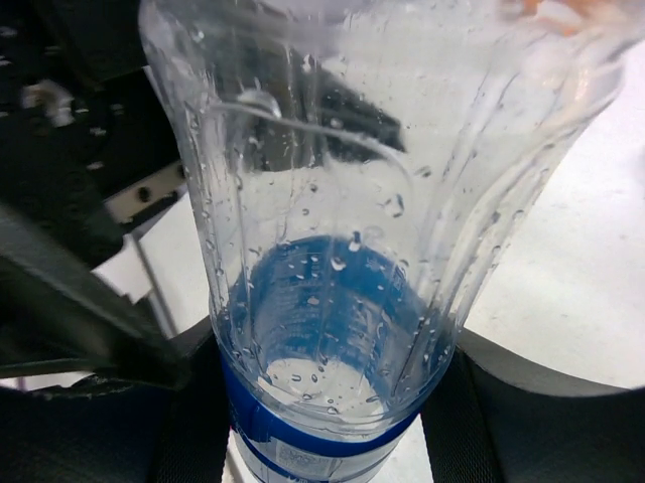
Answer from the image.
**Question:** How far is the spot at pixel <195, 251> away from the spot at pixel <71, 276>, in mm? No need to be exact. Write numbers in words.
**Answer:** six hundred millimetres

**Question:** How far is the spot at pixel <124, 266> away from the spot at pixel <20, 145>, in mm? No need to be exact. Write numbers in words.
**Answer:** six hundred fifty-one millimetres

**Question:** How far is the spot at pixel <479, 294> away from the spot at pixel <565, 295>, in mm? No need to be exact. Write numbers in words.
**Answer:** seventy-six millimetres

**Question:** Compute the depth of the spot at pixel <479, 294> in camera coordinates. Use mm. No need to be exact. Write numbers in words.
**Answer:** three hundred ninety-eight millimetres

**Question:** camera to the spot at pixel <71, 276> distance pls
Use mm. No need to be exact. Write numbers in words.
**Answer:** sixty-two millimetres

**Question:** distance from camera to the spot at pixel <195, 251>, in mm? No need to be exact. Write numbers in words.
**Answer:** six hundred thirty-five millimetres

